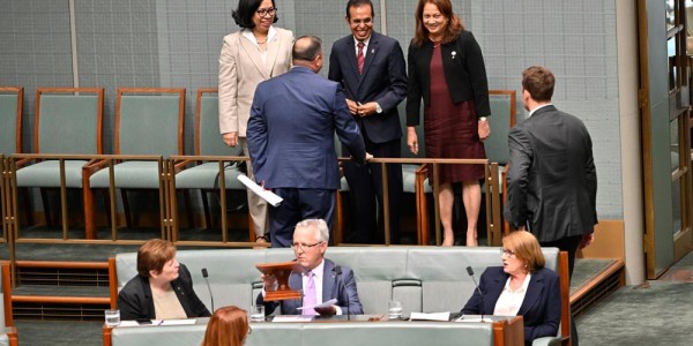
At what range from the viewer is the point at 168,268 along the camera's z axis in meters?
14.5

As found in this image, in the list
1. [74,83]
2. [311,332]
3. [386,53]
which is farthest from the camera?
[74,83]

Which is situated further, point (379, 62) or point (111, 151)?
point (111, 151)

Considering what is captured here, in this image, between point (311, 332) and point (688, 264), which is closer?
point (311, 332)

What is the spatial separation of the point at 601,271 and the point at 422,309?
12.7 ft

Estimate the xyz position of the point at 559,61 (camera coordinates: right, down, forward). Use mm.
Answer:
(1285, -672, 19828)

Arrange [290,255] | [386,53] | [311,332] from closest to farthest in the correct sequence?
[311,332] → [290,255] → [386,53]

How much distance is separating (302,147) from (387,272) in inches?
67.3

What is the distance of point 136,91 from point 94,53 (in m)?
0.50

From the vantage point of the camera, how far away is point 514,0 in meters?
19.9

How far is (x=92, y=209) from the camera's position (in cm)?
2053

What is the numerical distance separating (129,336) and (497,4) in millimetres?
7077

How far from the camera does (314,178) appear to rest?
17078mm

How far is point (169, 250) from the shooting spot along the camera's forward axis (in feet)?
47.4

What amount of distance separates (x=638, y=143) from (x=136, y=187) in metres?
3.20

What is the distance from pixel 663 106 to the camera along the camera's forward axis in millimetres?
20312

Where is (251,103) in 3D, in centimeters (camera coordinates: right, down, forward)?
(-56, -41, 1936)

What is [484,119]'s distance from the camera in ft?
60.4

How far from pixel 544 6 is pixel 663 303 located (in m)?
2.09

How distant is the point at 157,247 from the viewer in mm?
14414

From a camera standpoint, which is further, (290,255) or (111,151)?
(111,151)

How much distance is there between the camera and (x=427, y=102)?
18.6 meters

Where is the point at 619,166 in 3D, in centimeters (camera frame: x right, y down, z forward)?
(164, -4, 1977)
